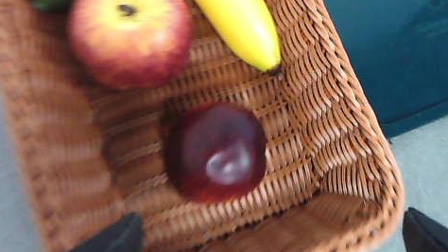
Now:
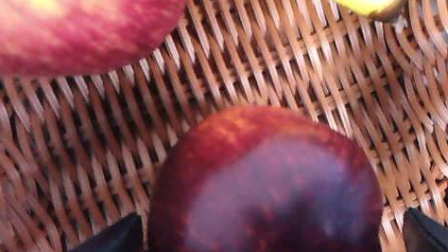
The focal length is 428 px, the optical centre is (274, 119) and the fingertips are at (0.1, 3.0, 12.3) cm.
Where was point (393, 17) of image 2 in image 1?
[277, 73]
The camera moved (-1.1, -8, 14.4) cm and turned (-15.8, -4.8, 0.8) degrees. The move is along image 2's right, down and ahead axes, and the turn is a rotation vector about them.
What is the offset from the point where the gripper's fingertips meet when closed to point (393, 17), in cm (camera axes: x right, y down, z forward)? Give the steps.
Same point in image 1: (277, 73)
Lens distortion: small
Without the rotation = (277, 73) rotated by (15.8, 4.8, -0.8) degrees = (313, -54)
Shift in x = 313 - 393 = -80 px
Pixels from centre = 313 - 274 = 39 px
Depth = (focal length * move right - pixels from centre * move ahead) / shift = (428 * (-1.1) - 39 * 14.4) / (-80) = (-470.8 - 561.6) / (-80) = -1032.4 / (-80) = 12.9 cm
Right of the camera = (x - centre x) * depth / focal length = (393 - 274) * 12.9 / 428 = 3.6 cm
Down from the camera = (y - centre y) * depth / focal length = (17 - 119) * 12.9 / 428 = -3.1 cm
Offset = (right, down, depth) - fingertips = (3.6, -3.1, 12.9) - (0.1, 3.0, 12.3) = (3.5, -6.1, 0.6) cm
Is that point where the fingertips would close? no
